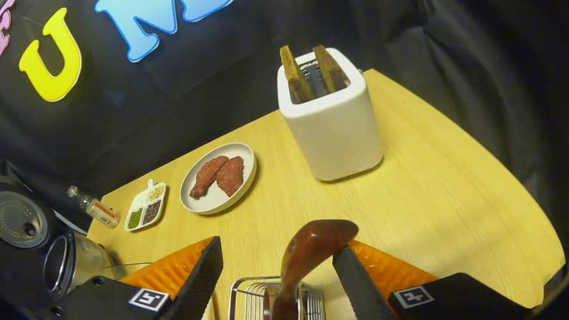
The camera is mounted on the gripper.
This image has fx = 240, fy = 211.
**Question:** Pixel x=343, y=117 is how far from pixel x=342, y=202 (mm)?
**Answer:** Pixel x=342, y=202 and pixel x=343, y=117 sit about 142 mm from each other.

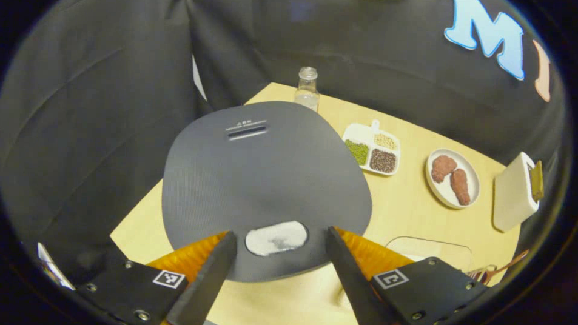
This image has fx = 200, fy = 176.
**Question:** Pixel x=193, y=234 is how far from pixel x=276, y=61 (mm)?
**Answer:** Pixel x=276, y=61 and pixel x=193, y=234 sit about 714 mm from each other.

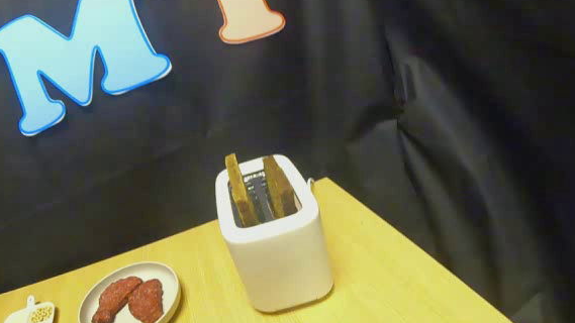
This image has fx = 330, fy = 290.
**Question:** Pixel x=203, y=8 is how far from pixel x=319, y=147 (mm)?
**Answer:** Pixel x=319, y=147 and pixel x=203, y=8 sit about 475 mm from each other.

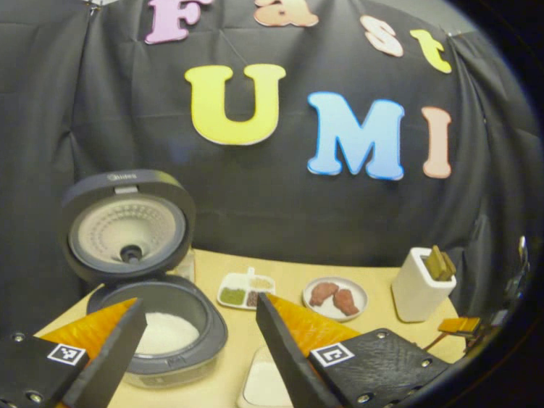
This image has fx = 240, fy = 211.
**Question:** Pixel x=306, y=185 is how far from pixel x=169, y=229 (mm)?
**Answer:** Pixel x=169, y=229 and pixel x=306, y=185 sit about 540 mm from each other.

